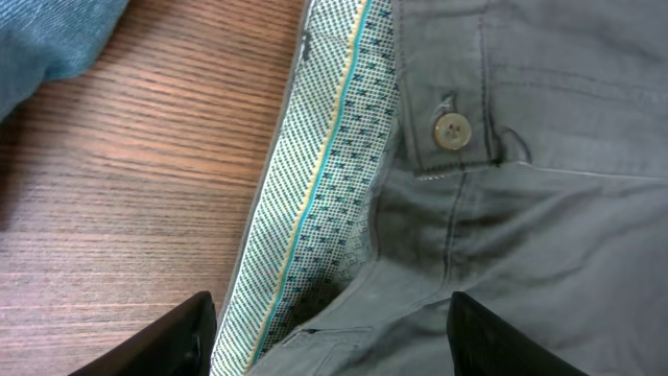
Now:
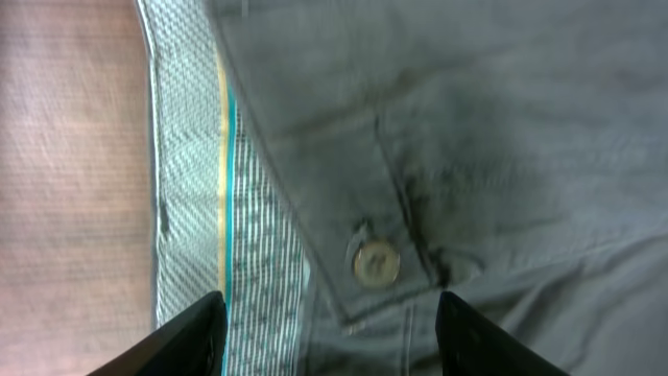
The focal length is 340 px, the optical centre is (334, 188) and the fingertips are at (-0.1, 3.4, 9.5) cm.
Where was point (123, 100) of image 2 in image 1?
out of view
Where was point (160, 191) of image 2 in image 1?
[308, 24]
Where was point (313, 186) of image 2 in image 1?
[424, 51]
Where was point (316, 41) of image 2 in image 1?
out of view
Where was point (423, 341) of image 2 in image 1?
[469, 207]
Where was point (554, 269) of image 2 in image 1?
[580, 184]
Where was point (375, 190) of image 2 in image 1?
[467, 68]
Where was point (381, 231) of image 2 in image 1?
[462, 104]
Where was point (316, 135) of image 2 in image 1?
[441, 4]
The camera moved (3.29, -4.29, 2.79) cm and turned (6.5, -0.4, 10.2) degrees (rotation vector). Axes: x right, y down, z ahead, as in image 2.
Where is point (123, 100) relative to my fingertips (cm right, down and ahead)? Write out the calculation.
In image 1: out of view, so can't triangulate
Estimated depth ≈ 9.2 cm
Right of the camera = (x - centre x) · depth / focal length = (123 - 334) · 9.2 / 340 = -5.7 cm
Down from the camera = (y - centre y) · depth / focal length = (100 - 188) · 9.2 / 340 = -2.4 cm
From the fingertips = (right, down, depth) - fingertips = (-5.7, -2.4, 9.2) - (-0.1, 3.4, 9.5) = (-5.6, -5.8, -0.3) cm
Would closing now pinch that exact spot? no
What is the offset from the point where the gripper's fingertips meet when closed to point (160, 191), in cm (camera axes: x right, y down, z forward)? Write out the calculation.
In image 1: (308, 24)
Lens distortion: small
With the camera's turn undone = (308, 24) rotated by (-6.5, 0.4, -10.2) degrees = (288, 76)
Disparity in x = 288 - 160 = 128 px
Pixels from centre = 288 - 334 = -46 px
Depth = (focal length · move right - pixels from centre · move ahead) / disparity = (340 · 3.29 - (-46) · 2.79) / 128 = (1118.6 - (-128.34)) / 128 = 1246.94 / 128 = 9.7 cm
Right of the camera = (x - centre x) · depth / focal length = (160 - 334) · 9.7 / 340 = -5.0 cm
Down from the camera = (y - centre y) · depth / focal length = (191 - 188) · 9.7 / 340 = 0.1 cm
From the fingertips = (right, down, depth) - fingertips = (-5.0, 0.1, 9.7) - (-0.1, 3.4, 9.5) = (-4.9, -3.3, 0.2) cm
Would closing now pinch that exact spot? no
